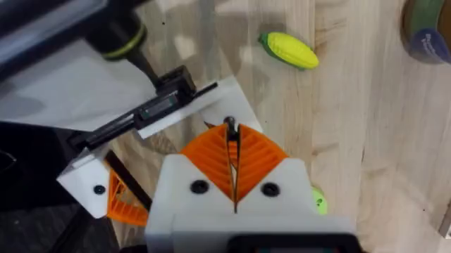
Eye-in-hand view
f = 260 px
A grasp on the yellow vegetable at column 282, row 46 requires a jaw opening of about 3.3 centimeters.
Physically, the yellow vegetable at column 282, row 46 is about 8.9 centimeters in length.
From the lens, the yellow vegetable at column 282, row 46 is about 34.0 centimeters away.
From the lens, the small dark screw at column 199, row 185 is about 12.5 centimeters away.
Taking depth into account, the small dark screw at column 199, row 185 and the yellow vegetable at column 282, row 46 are 26.7 centimeters apart.
